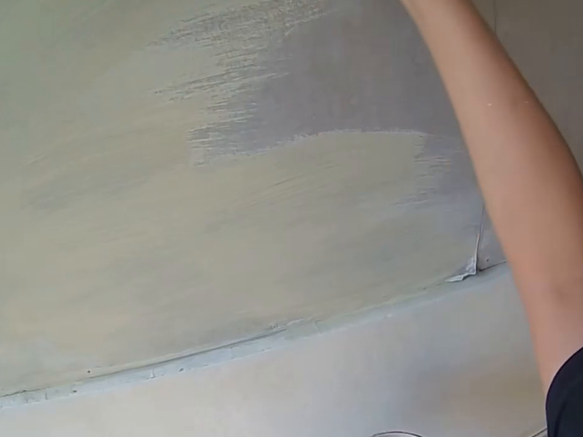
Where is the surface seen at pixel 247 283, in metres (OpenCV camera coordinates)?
(-0.059, 0.087, 0.505)

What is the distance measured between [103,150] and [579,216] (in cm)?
43.7

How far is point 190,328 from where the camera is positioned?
0.527 metres

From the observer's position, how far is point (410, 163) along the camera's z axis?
18.08 inches

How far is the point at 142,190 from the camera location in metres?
0.404

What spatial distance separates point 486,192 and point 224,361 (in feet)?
1.423

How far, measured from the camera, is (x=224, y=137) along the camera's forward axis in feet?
1.305

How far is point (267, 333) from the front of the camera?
555mm

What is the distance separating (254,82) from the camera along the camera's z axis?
0.373 meters

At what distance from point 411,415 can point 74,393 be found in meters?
0.680

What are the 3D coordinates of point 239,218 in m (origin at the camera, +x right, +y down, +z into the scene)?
(-0.062, -0.001, 0.453)

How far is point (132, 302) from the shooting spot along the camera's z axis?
0.478m

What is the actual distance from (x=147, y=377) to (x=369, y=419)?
423 millimetres

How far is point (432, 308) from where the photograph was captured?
0.580 metres

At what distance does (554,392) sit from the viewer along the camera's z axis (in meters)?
0.198

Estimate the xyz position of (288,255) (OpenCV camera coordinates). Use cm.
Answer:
(-0.4, 4.9, 49.6)
